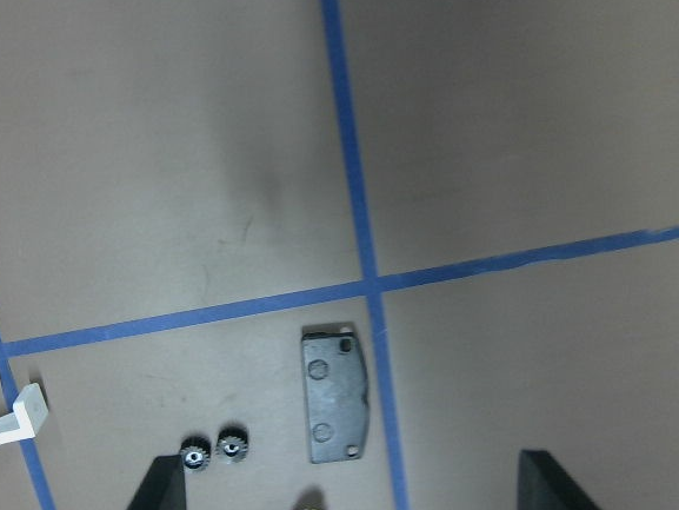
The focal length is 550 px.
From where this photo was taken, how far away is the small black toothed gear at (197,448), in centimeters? Roughly 36.2 centimeters.
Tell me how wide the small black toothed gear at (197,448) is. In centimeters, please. Probably around 1.9 centimeters.
